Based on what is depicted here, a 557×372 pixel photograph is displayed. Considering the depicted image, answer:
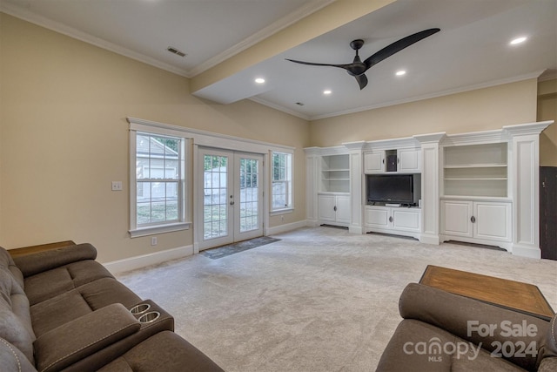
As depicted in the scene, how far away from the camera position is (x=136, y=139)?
368 centimetres

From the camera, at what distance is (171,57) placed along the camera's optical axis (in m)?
3.76

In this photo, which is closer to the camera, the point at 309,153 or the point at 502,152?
the point at 502,152

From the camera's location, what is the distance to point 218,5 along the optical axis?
8.71ft

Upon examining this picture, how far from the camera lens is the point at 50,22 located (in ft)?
9.57

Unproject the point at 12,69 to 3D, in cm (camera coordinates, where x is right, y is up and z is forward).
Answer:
(-296, 130, 273)

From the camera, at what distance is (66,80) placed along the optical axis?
122 inches

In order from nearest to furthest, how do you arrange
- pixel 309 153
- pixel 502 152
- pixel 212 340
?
pixel 212 340
pixel 502 152
pixel 309 153

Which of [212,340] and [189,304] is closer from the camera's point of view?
[212,340]

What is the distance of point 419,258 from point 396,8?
3.56 meters

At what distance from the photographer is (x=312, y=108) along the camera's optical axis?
6.41m

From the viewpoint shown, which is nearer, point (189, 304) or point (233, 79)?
point (189, 304)

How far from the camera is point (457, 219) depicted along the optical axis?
491 cm

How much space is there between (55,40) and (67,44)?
115 mm

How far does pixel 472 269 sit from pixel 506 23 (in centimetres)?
319

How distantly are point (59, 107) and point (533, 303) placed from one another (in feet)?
16.0

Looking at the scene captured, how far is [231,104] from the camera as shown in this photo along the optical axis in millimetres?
5047

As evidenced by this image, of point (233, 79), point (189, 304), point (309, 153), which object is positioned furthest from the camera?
point (309, 153)

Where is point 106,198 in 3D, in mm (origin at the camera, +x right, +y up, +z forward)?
(-2388, -169, 3412)

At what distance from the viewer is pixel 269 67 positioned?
11.3ft

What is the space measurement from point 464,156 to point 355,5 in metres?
4.31

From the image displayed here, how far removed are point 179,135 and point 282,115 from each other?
9.78 ft

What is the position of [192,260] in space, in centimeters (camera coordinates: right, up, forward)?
(-139, -122, 400)
